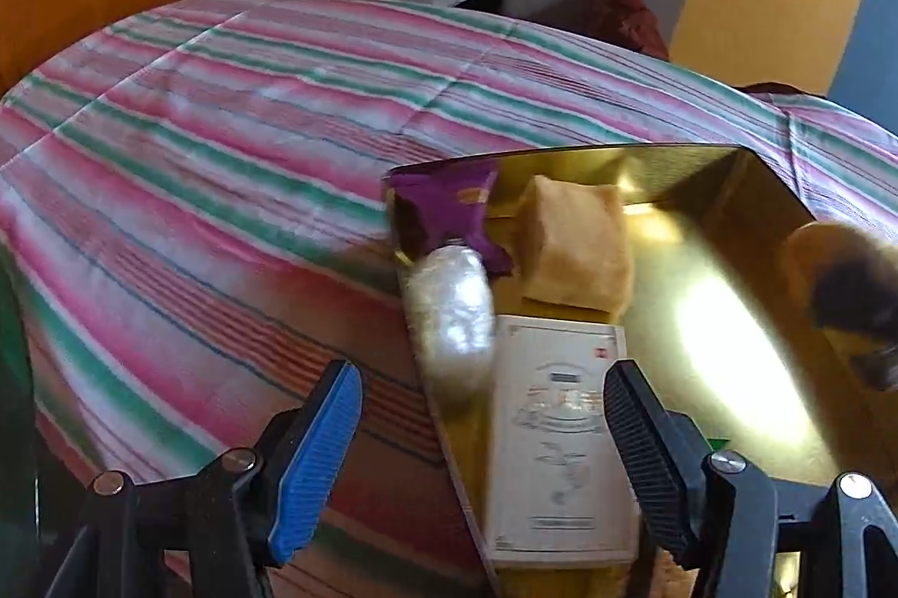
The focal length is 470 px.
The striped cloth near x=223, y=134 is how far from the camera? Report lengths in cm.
33.5 cm.
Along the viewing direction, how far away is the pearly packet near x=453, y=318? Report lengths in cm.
20.5 cm.
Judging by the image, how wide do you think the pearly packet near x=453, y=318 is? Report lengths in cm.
3.8 cm.
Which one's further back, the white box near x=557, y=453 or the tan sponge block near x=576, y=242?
The tan sponge block.
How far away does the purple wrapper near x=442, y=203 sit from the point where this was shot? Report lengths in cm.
23.9 cm.
